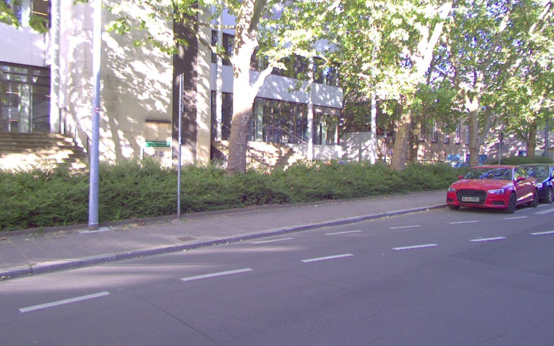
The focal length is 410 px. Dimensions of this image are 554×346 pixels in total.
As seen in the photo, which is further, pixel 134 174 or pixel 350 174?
pixel 350 174

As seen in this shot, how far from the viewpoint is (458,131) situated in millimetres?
58722

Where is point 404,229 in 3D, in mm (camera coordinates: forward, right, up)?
(9349, 2760, -1184)

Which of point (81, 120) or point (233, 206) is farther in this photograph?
point (81, 120)

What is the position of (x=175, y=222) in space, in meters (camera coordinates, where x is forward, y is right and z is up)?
(8.71, -2.20, -1.03)

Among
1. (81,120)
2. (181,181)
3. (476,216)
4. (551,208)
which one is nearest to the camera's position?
(181,181)

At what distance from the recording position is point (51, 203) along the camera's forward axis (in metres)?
7.62

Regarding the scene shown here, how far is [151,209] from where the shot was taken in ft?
29.1

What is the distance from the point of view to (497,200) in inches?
500

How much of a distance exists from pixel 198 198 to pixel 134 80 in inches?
359

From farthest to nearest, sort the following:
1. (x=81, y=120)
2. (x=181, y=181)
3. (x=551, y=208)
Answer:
(x=81, y=120), (x=551, y=208), (x=181, y=181)

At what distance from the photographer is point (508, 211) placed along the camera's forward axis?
12.9 meters

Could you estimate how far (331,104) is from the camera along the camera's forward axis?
34.3 metres

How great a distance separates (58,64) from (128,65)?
2723 millimetres

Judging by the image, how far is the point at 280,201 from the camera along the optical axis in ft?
39.2

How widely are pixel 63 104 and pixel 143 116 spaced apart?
11.0ft

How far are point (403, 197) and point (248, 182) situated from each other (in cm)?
692

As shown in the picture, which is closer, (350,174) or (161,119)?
(350,174)

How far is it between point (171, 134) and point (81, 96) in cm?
407

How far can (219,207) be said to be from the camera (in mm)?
10267

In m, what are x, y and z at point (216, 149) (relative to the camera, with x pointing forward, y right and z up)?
(20.79, -3.14, 1.16)

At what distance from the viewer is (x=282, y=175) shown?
44.9 feet

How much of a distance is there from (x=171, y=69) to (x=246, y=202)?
31.1 feet
